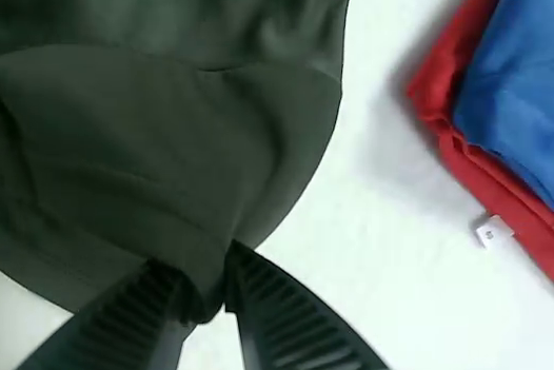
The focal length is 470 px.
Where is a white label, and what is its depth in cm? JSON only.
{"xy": [493, 232], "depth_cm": 25.4}
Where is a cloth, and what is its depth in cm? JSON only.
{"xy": [507, 197], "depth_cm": 24.2}
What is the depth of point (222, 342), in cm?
23.5
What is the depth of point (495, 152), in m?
0.21
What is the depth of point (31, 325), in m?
0.22
